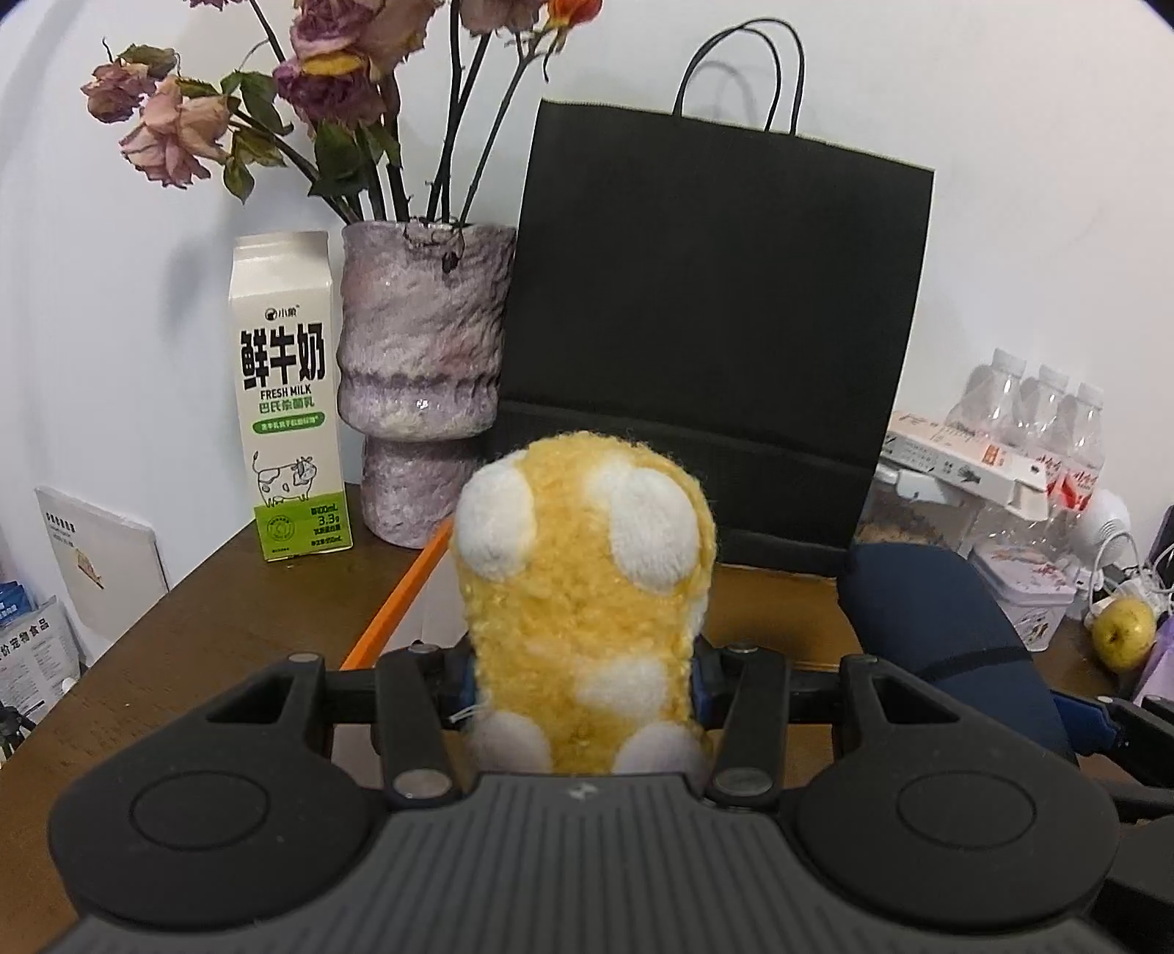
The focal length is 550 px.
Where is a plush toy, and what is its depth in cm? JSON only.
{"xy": [580, 538], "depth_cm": 10.1}
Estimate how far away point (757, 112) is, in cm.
34.7
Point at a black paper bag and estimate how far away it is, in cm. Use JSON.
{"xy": [715, 289], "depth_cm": 31.1}
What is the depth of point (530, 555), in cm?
10.1
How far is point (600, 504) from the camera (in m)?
0.103
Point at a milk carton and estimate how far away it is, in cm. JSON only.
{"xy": [279, 289], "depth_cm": 30.0}
